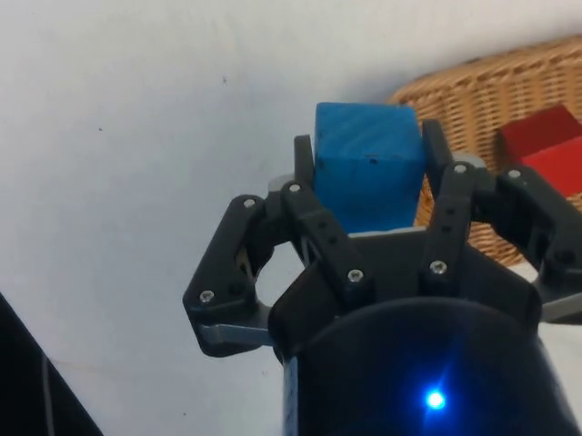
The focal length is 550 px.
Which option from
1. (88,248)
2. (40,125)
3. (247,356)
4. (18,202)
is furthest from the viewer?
(247,356)

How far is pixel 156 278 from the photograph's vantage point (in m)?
0.566

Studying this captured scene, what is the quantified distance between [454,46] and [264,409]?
49.4cm

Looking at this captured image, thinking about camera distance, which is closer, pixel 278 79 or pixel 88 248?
pixel 278 79

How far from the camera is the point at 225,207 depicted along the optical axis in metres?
0.511

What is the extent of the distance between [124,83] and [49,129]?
0.080 m

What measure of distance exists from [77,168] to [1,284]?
17.7 centimetres

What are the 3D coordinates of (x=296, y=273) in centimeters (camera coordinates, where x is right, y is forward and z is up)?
(0.3, 56.2, -4.7)

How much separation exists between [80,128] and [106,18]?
0.097 m

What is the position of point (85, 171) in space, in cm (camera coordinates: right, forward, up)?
(-18.1, 48.6, 4.9)

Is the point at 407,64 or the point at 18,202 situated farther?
the point at 18,202

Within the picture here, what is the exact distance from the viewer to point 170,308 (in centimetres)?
59.3

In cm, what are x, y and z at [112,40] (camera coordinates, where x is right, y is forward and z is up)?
(-13.5, 41.6, 14.0)

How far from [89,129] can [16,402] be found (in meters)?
1.021

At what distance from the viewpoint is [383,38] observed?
0.416m

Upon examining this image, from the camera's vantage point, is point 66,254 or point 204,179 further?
point 66,254

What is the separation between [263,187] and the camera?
1.628 feet

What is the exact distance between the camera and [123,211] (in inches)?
20.17

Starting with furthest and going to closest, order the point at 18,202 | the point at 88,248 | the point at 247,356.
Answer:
the point at 247,356 → the point at 88,248 → the point at 18,202

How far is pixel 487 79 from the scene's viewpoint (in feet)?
1.211

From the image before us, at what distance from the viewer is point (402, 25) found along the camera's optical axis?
411 millimetres

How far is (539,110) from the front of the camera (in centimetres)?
43.7

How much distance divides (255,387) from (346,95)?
0.395 meters
